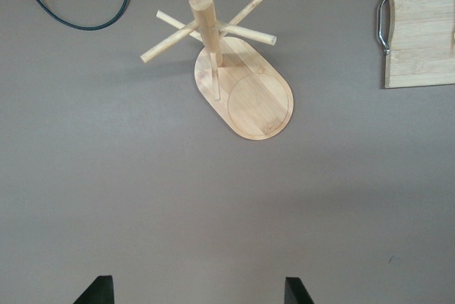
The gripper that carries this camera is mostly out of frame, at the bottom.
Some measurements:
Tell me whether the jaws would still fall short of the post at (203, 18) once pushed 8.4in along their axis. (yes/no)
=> No
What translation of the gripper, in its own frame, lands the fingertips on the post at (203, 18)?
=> Left by 0.2in, then up by 8.9in, then forward by 6.5in
